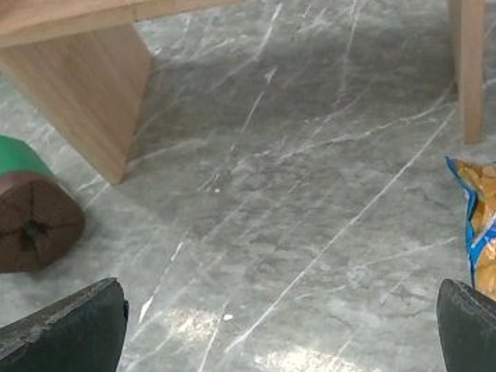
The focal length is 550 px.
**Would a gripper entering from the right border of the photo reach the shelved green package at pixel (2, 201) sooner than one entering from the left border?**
no

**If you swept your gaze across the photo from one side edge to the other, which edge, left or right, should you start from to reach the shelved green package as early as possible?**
left

